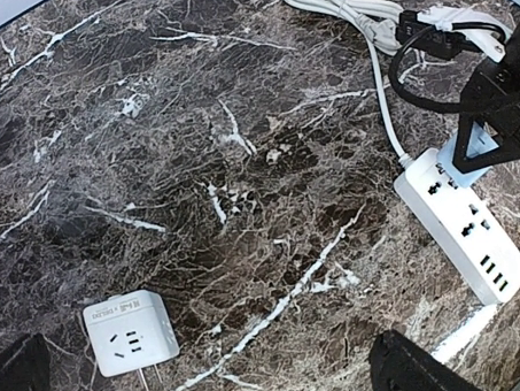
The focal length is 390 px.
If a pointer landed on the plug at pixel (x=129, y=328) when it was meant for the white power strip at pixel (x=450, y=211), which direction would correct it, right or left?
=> right
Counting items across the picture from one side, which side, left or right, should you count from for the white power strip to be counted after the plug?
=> left
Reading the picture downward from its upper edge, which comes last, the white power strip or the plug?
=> the plug
